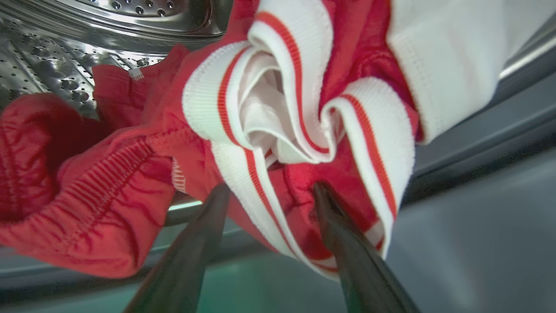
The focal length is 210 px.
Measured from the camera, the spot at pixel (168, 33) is 10.5 inches away.
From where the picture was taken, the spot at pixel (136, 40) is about 10.3 inches away.
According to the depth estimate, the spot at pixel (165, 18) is 10.1 inches from the camera.
